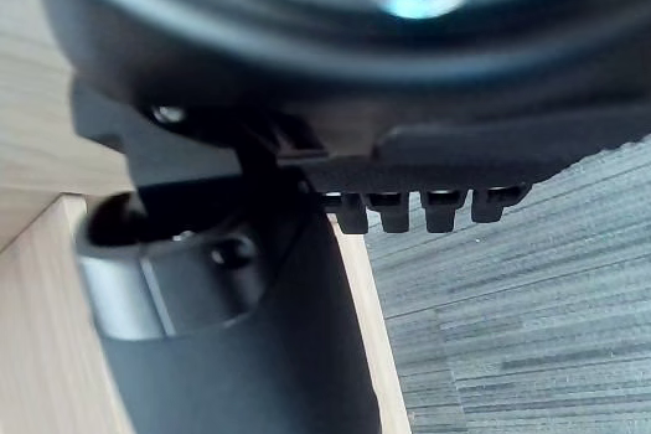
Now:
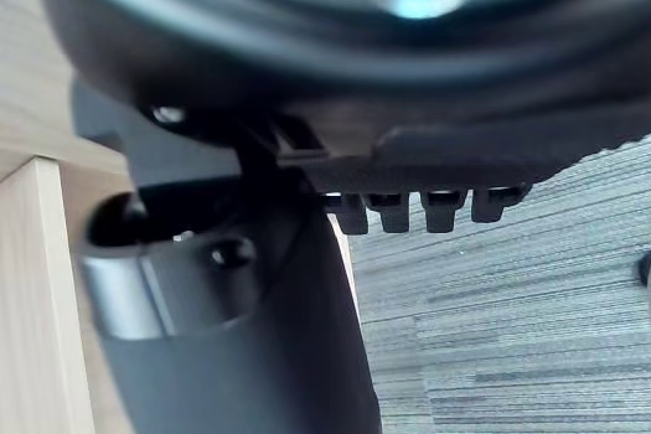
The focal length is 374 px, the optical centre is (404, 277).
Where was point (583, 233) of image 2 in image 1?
[601, 210]
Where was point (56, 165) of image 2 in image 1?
[82, 200]
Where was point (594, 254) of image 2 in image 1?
[614, 230]
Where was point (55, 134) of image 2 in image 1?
[76, 170]
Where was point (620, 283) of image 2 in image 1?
[644, 258]
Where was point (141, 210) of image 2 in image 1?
on the gripper
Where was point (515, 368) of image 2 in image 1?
[541, 353]
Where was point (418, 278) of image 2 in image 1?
[437, 270]
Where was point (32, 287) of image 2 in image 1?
[73, 312]
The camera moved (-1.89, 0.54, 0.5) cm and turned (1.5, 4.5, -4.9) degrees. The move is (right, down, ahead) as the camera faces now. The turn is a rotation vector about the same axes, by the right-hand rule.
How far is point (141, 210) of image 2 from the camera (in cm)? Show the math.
In image 1: it moves with the camera, so can't triangulate
Estimated depth ≈ 5.6 cm
